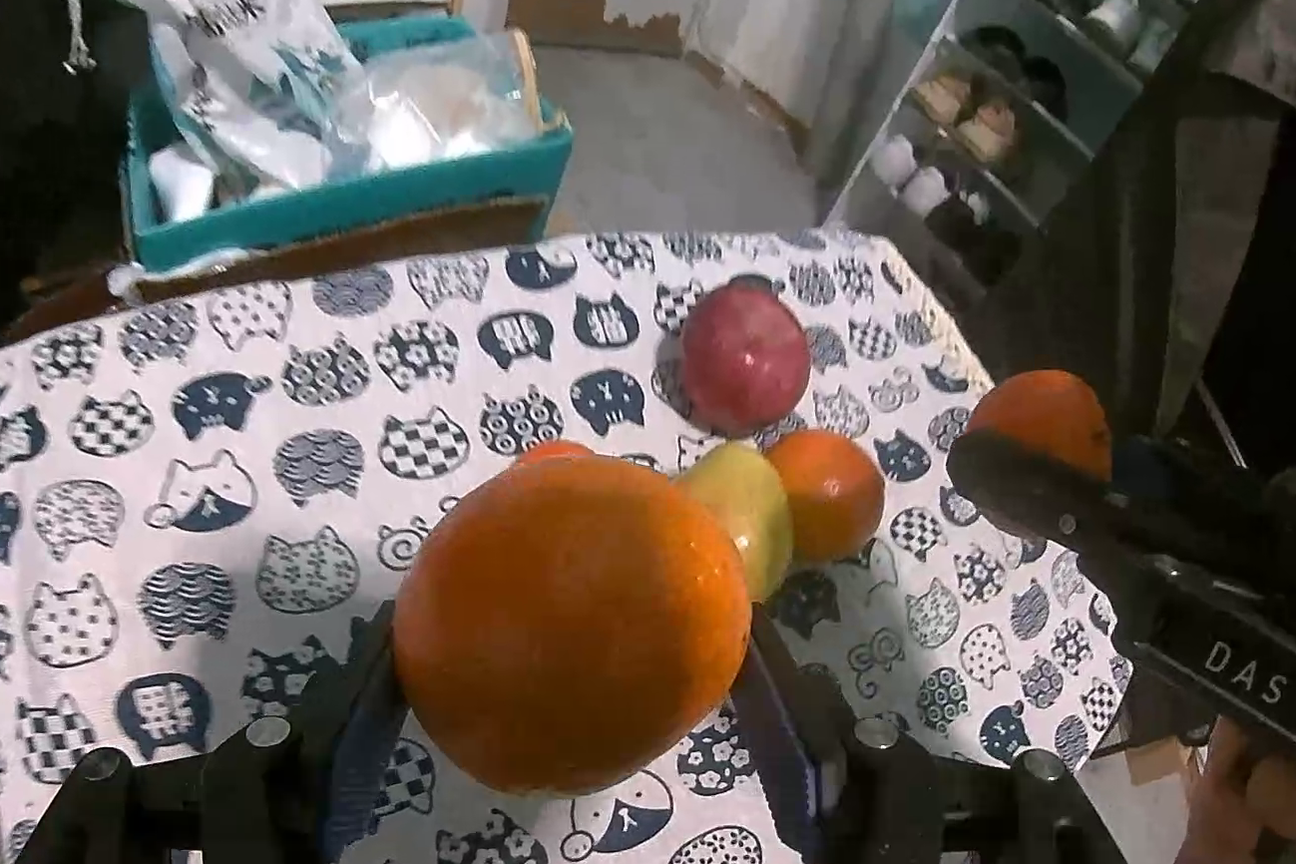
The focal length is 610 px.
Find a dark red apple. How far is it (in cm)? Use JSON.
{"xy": [746, 353], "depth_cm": 27.8}
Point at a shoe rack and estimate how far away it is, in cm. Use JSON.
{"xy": [1034, 124], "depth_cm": 68.7}
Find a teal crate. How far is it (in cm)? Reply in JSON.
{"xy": [530, 169], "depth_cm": 45.4}
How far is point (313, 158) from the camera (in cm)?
40.7
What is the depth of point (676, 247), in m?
0.355
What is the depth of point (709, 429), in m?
0.322
